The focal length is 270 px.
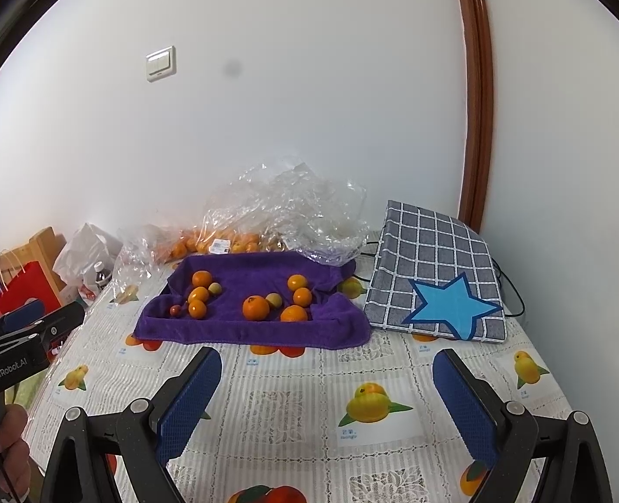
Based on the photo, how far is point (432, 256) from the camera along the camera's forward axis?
1.588 ft

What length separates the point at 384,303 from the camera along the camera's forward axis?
40.7 cm

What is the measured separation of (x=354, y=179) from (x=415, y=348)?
45.4 cm

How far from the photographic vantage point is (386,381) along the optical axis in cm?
30.5

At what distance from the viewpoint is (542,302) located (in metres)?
0.37

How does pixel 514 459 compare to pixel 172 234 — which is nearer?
pixel 514 459

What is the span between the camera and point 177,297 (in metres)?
0.46

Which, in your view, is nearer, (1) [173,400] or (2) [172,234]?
(1) [173,400]

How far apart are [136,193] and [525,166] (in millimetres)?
1007

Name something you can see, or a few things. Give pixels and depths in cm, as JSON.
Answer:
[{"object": "purple towel", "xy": [252, 331], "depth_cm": 37.4}, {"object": "tablecloth", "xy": [365, 414], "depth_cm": 26.5}, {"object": "pale fruit", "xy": [274, 300], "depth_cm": 43.4}, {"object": "blue star", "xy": [452, 307], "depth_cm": 37.9}, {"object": "small red fruit", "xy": [175, 311], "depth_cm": 42.5}]

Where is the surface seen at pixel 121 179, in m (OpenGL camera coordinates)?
(-0.574, 0.231, -0.651)

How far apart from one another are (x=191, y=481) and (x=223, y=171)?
657mm

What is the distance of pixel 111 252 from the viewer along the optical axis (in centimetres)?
76.5

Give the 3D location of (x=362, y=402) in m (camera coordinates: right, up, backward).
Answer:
(0.063, -0.181, -0.281)

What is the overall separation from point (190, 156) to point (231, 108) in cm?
16.5

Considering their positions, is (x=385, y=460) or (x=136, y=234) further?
(x=136, y=234)

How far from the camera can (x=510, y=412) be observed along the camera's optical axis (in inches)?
2.12

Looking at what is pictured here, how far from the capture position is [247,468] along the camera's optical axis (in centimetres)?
21.2
